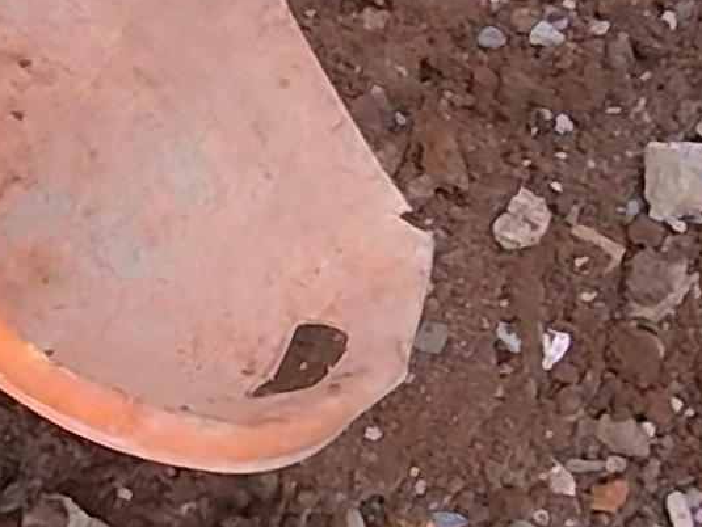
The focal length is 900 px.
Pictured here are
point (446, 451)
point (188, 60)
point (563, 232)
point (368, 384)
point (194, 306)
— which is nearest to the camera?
point (368, 384)

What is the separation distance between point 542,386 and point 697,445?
0.164m

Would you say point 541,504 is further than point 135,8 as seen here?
Yes

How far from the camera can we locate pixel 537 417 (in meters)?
0.807

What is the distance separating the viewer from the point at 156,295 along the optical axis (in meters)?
0.510

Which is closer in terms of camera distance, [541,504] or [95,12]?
[95,12]

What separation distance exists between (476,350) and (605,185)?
0.240 metres

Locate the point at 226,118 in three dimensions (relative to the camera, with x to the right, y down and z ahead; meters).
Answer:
(-0.081, -0.094, 0.584)

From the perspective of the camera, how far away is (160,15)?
0.574 meters

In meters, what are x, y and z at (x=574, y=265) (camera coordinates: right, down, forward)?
(0.206, 0.002, 0.830)

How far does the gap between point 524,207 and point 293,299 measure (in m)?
0.272

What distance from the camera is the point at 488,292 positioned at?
2.416ft

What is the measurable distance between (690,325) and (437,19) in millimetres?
385

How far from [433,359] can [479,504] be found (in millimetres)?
140

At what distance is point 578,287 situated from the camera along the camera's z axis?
836 mm

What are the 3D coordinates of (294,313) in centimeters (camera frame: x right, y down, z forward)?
(-3.5, 3.1, 55.2)

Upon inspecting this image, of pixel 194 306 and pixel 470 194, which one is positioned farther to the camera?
pixel 470 194

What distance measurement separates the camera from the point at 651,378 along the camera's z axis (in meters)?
0.831

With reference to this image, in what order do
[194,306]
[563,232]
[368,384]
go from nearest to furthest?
[368,384], [194,306], [563,232]

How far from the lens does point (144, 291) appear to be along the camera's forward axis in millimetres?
506

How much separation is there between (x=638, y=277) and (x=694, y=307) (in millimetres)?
102

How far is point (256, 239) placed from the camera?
1.873ft

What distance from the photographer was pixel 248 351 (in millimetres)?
521
